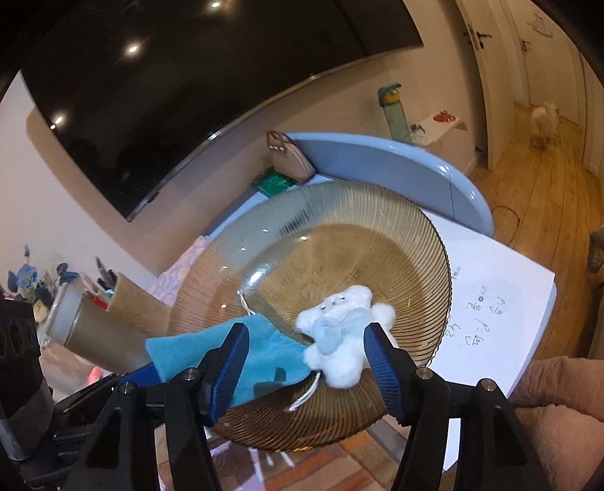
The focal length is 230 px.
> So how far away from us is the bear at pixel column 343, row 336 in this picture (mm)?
~168 mm
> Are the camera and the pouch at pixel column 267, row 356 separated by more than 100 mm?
yes
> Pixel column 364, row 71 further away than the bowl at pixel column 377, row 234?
yes
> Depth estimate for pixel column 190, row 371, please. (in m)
~0.076 m
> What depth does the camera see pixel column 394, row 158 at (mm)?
~250 mm
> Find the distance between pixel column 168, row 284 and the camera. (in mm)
~411 mm
